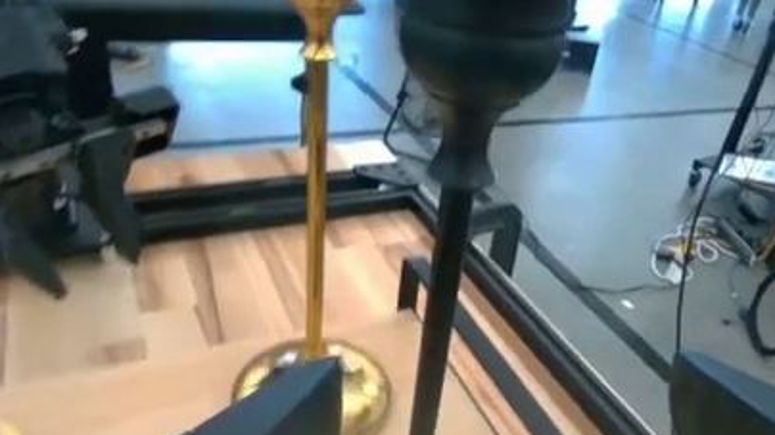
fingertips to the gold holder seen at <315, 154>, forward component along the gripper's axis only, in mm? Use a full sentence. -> Moving straight along its axis, the tool tip reaches the level of the gold holder seen at <315, 154> after 106 mm.
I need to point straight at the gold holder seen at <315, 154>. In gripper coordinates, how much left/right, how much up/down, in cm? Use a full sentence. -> To line the gripper up with the gold holder seen at <315, 154> in its own frame, it should move 5.6 cm left and 2.0 cm up.
